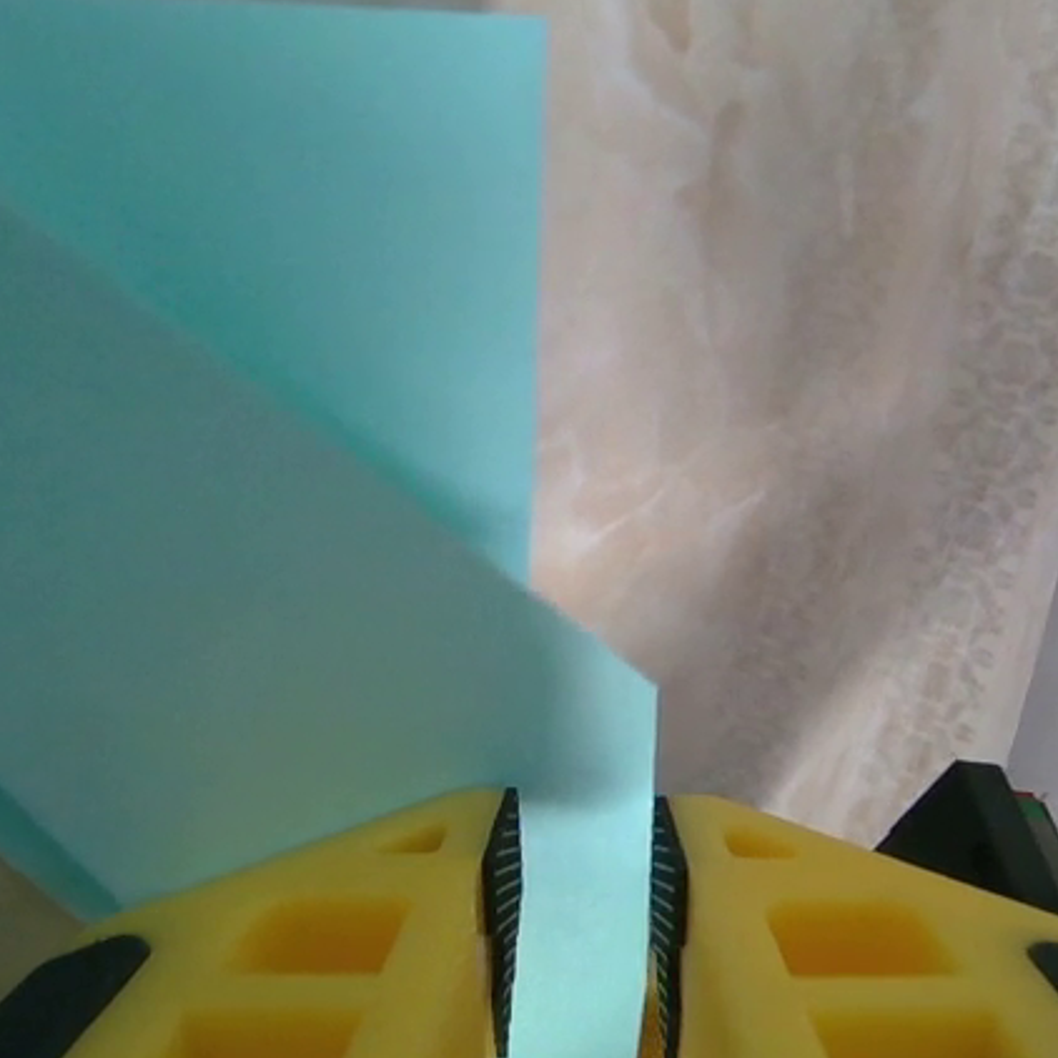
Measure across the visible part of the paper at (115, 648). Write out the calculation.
Real size ≈ 3.4 cm
Edge pixels: (0, 789), (304, 419)
Size in pixels = √((304 - 0)² + (789 - 419)²) = 479 px
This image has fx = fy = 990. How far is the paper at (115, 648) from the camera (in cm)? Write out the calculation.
Depth = focal length · real size / size in pixels = 990 · 3.4 / 479 = 7.0 cm
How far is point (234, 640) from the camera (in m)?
0.07
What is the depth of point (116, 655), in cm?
7.2
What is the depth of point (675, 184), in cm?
12.6
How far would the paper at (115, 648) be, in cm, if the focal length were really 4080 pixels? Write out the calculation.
Depth = focal length · real size / size in pixels = 4080 · 3.4 / 479 = 29.0 cm
